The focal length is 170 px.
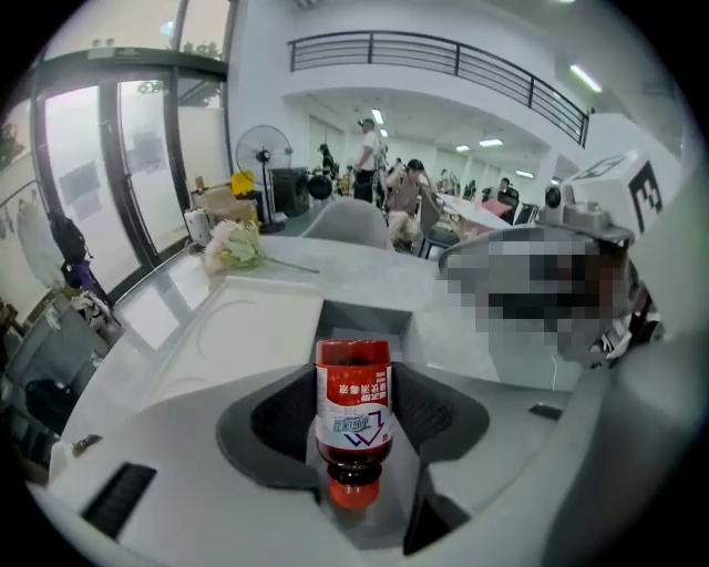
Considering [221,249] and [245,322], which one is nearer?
[245,322]

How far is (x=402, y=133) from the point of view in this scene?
4610 millimetres

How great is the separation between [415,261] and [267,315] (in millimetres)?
388

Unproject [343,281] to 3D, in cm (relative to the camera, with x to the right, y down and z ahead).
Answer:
(-2.0, -0.3, 34.7)

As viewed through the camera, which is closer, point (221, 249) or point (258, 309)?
point (258, 309)

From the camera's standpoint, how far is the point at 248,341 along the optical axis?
0.148 m

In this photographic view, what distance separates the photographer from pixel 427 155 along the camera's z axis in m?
5.029

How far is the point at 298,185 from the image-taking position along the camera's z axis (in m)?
2.723

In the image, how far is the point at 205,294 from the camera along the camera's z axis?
280 mm

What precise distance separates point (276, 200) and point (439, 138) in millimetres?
5741

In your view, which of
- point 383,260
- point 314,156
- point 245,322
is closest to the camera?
point 245,322

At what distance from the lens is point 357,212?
688mm

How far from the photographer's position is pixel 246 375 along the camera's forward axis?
0.401ft

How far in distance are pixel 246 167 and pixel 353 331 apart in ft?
10.812

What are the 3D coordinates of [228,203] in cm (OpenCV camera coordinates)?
(-171.6, -110.3, 187.1)

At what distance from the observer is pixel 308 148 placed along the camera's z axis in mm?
3652

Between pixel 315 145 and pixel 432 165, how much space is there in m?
4.315

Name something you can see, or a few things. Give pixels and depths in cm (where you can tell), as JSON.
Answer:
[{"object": "box", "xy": [368, 322], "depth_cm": 23.3}, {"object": "small bottle", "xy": [352, 426]}]
